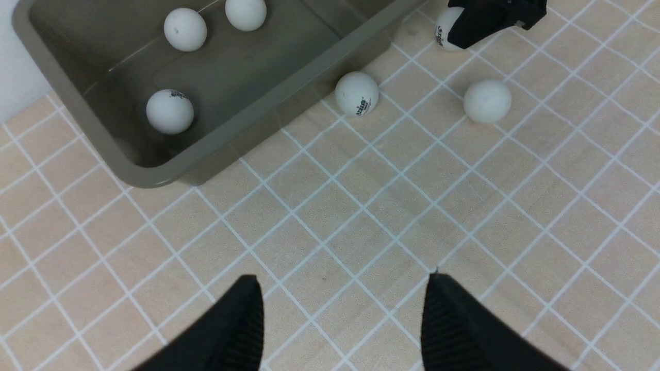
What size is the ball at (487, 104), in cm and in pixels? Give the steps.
Actual size ≈ 3.8 cm
Edges: (487, 79), (487, 123)
Apparent size = 123 − 79 = 44 px
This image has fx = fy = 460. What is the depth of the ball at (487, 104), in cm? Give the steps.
Depth = focal length × actual size / apparent size = 460 × 3.8 / 44 = 39.7 cm
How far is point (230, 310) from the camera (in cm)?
9.5
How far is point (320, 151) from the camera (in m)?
0.427
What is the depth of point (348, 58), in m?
0.399
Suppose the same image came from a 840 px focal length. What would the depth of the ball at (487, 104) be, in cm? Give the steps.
Depth = focal length × actual size / apparent size = 840 × 3.8 / 44 = 72.5 cm
